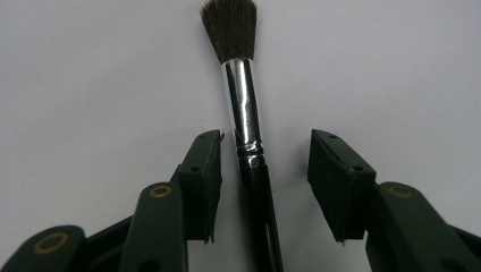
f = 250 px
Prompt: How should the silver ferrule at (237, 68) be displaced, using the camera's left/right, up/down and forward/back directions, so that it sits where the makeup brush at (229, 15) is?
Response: Left by 0.003 m, up by 0.023 m, forward by 0.001 m

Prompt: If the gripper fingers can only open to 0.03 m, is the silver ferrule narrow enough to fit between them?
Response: Yes

